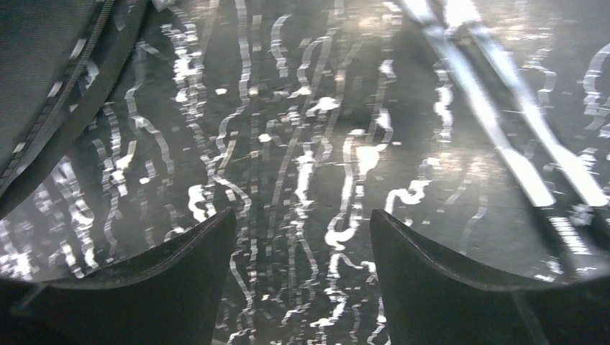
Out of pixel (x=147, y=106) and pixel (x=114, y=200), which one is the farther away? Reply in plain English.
My answer is pixel (x=114, y=200).

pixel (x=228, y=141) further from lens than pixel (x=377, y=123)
Yep

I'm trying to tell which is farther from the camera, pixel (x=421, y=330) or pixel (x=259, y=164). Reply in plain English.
My answer is pixel (x=259, y=164).

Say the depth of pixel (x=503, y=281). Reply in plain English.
Close to 6.7 cm.

